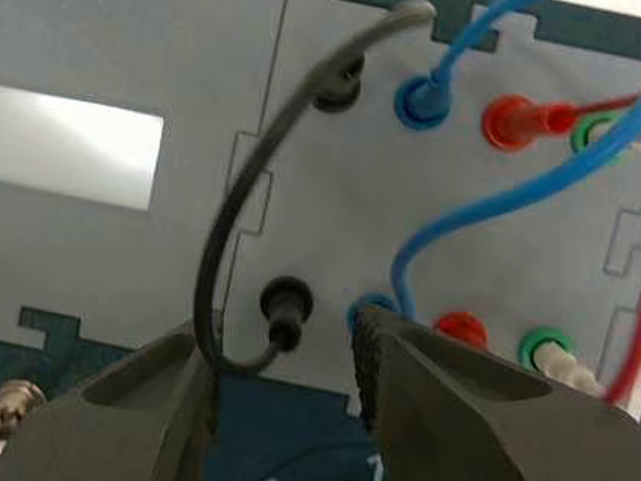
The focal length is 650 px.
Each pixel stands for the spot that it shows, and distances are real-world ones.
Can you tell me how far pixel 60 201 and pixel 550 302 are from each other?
0.13m

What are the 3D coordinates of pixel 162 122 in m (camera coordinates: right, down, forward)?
(-0.041, -0.030, 0.161)

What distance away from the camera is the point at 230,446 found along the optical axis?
0.570 feet

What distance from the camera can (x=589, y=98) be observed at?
0.17 m

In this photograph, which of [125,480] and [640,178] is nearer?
[125,480]

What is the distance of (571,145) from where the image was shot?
0.549ft

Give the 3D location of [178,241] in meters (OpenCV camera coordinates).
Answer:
(-0.037, 0.000, 0.165)

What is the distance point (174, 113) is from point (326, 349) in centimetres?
7.2

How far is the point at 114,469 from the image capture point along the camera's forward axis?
0.07 metres

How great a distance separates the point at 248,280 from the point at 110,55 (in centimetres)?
6.8

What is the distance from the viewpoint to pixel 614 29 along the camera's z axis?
0.539ft

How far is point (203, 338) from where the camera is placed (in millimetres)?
113

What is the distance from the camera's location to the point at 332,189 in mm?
165

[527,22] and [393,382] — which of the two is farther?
[527,22]

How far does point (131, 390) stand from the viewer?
90 mm

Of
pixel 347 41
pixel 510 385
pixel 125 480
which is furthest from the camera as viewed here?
pixel 347 41

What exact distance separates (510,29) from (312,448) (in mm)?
118

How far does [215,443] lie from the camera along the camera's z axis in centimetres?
17.3

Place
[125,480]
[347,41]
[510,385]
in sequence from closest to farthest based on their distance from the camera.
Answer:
[125,480], [510,385], [347,41]

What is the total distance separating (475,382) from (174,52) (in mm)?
108

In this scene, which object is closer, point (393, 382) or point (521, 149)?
point (393, 382)

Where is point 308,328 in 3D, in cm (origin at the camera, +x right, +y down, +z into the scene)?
(-0.4, 2.3, 17.0)

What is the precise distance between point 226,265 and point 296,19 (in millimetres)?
64
